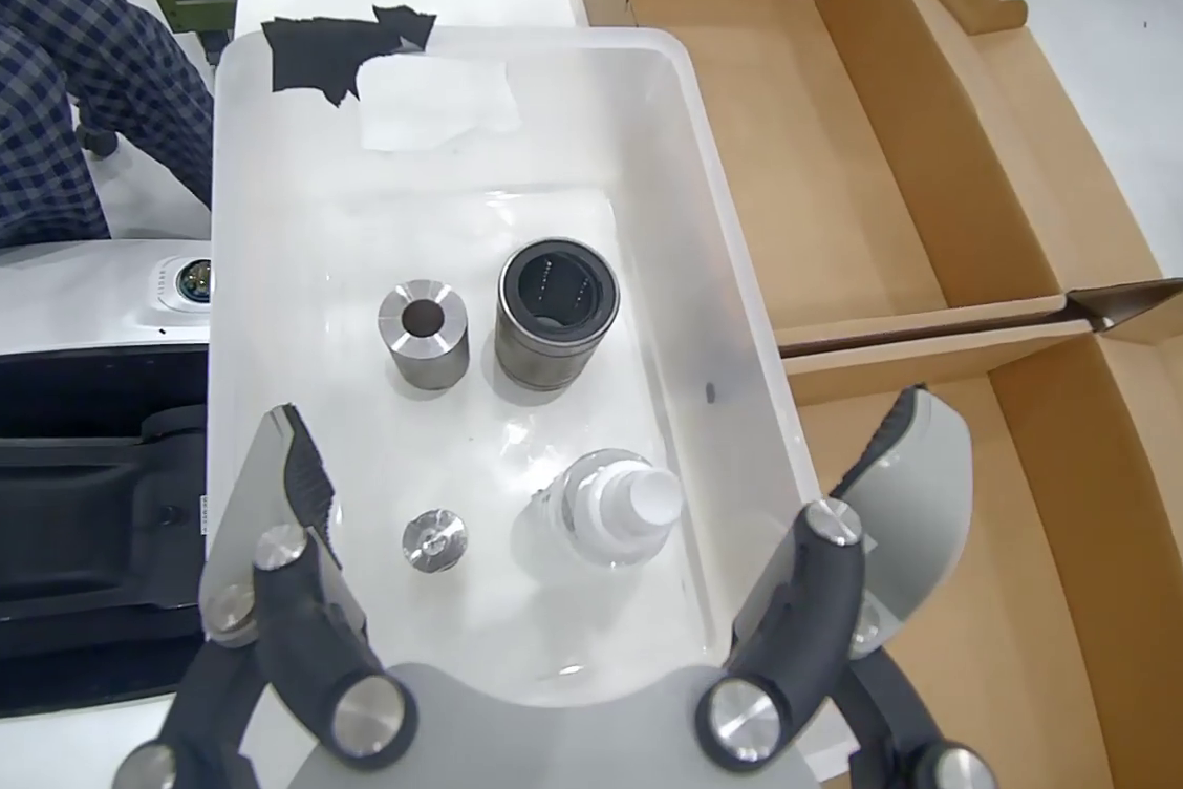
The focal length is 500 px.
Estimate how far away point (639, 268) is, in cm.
29.6
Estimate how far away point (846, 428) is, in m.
0.287
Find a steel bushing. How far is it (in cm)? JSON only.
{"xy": [424, 335], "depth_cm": 23.0}
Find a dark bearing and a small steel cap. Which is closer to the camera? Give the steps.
Dark bearing: pixel (555, 299), depth: about 24.4 cm
Small steel cap: pixel (433, 539), depth: about 20.1 cm
Compare the depths: 20.1 < 24.4
Answer: small steel cap
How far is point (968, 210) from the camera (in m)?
0.305
